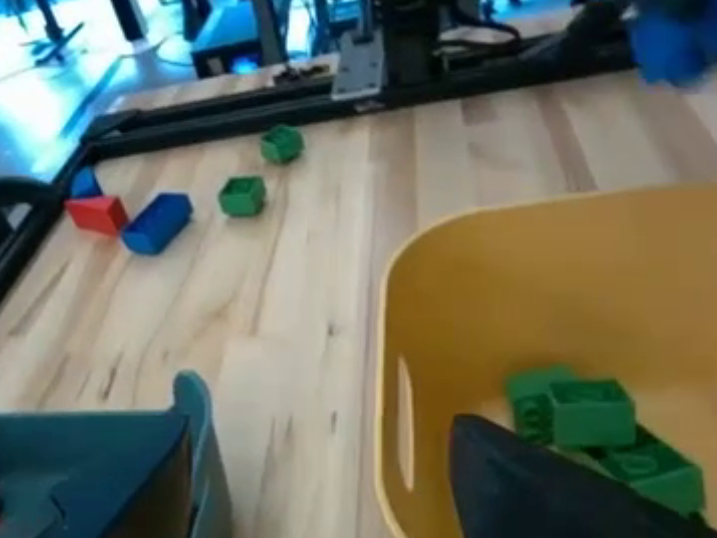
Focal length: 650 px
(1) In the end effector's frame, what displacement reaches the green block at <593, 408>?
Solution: 12.7 cm to the right, 6.8 cm down and 14.9 cm forward.
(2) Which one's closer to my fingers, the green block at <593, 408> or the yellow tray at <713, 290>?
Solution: The green block.
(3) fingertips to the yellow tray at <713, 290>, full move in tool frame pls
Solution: 19.4 cm to the right, 2.7 cm down and 18.9 cm forward.
